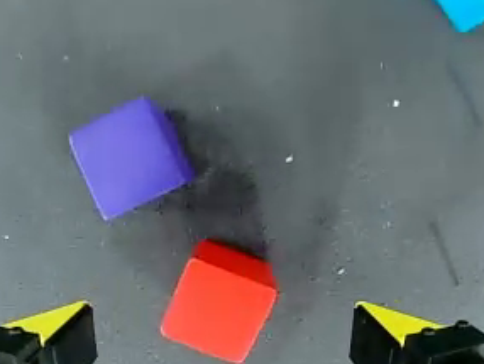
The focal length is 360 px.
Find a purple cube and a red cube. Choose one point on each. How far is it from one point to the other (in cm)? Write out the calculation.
Purple cube: at (129, 153), depth ≈ 10.3 cm
Red cube: at (227, 292), depth ≈ 10.3 cm
Gap in the image plane ≈ 5.0 cm
Depth gap = 10.3 - 10.3 = 0.0 cm
Distance = sqrt(gap in the image plane^2 + depth gap^2) = sqrt(5.0^2 + 0.0^2) = 5.0 cm
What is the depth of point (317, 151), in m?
0.131
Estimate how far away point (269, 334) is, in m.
0.135
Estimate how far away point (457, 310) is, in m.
0.132
